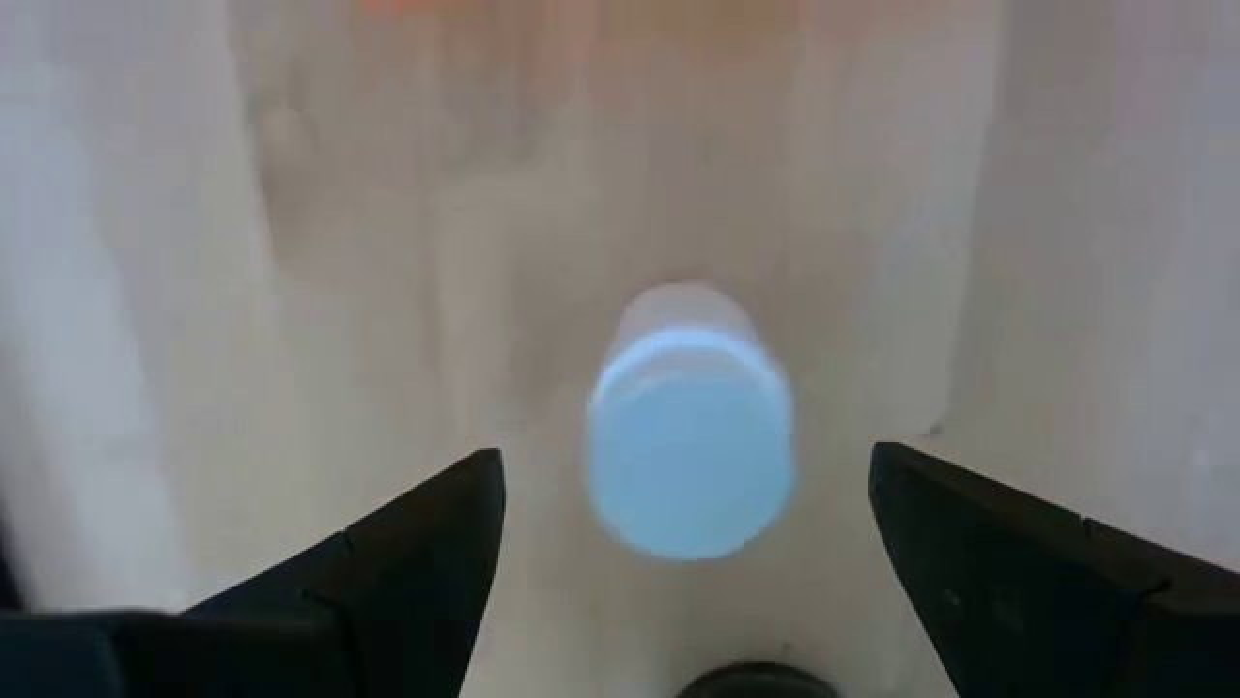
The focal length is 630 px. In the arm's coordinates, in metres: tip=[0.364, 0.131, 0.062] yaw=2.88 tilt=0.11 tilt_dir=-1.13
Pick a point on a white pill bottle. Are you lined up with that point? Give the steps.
White pill bottle: pixel (690, 419)
Where the gripper would land: (683, 465)
Gap right in the image: about 0.001 m
Gap up in the image: about 0.014 m
Image right, in the arm's axes = (cos(yaw), sin(yaw)) = (cos(2.88), sin(2.88)) = (-0.966, 0.259)
Image up, in the arm's axes = (-sin(yaw), cos(yaw)) = (-0.259, -0.966)
Move = gap right * image right + gap up * image up = 0.001 * (-0.966, 0.259) + 0.014 * (-0.259, -0.966) = (-0.005, -0.013) m
Goal = tip + move = (0.364, 0.131) + (-0.005, -0.013) = (0.359, 0.118) m
Distance to move = sqrt((-0.005)^2 + (-0.013)^2) = 0.014 m
Lined up (within 0.02 m)? 0.014 < 0.02, so yes
